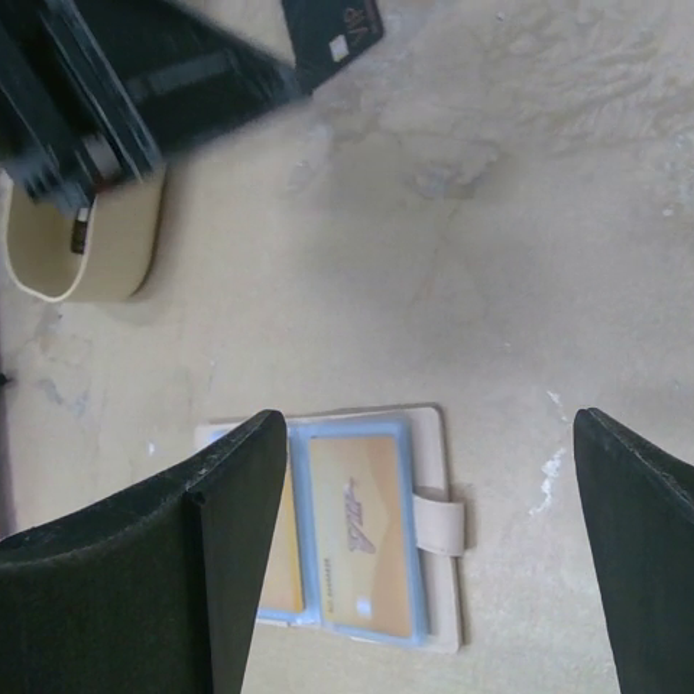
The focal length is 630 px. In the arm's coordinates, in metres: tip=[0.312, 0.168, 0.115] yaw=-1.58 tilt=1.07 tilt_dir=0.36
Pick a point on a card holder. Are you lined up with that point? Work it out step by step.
Card holder: pixel (370, 527)
Where the gripper would land if lowered vertically: (583, 411)
Offset right in the picture ~ -0.098 m
Offset up in the picture ~ -0.052 m
Picture right, in the arm's axes = (cos(yaw), sin(yaw)) = (cos(-1.58), sin(-1.58)) = (-0.009, -1.000)
Picture up, in the arm's axes = (-sin(yaw), cos(yaw)) = (1.000, -0.009)
Move = offset right * picture right + offset up * picture up = -0.098 * (-0.009, -1.000) + (-0.052) * (1.000, -0.009) = (-0.051, 0.098) m
New position = tip + move = (0.312, 0.168) + (-0.051, 0.098) = (0.261, 0.266) m
Distance to move = sqrt((-0.051)**2 + 0.098**2) = 0.110 m
Lined up (within 0.02 m)? 0.110 >= 0.02, so no
